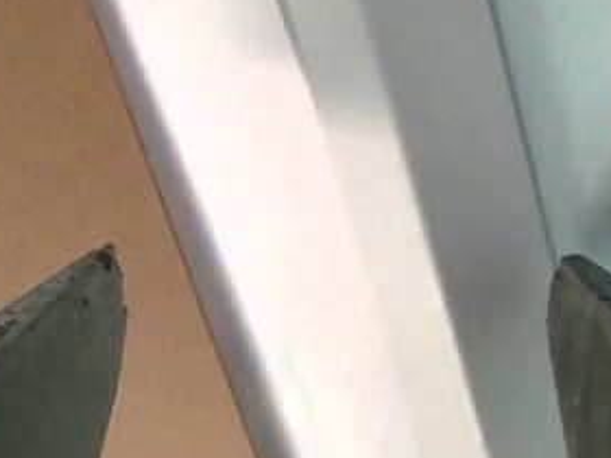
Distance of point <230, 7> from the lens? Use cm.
Estimated at 17.2 cm.

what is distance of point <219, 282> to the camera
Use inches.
Maybe 8.7 in.

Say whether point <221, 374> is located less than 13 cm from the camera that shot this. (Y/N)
N

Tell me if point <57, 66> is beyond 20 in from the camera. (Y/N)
N

